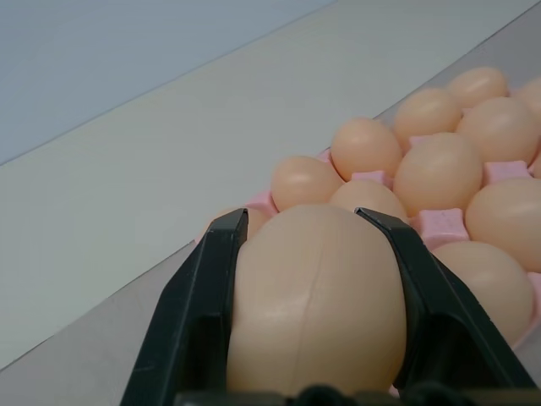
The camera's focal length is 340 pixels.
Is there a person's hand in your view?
No, there isn't one.
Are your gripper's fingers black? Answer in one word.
Yes
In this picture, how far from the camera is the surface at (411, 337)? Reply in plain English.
Looks like 2.4 in.
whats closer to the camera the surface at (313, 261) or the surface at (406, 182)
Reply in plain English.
The surface at (313, 261) is closer.
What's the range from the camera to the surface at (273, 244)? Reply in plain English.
It's roughly 2.8 in from the lens.
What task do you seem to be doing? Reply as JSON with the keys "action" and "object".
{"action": "picking up or placing", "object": "egg"}
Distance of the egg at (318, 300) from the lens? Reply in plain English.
Maybe 2.4 in.
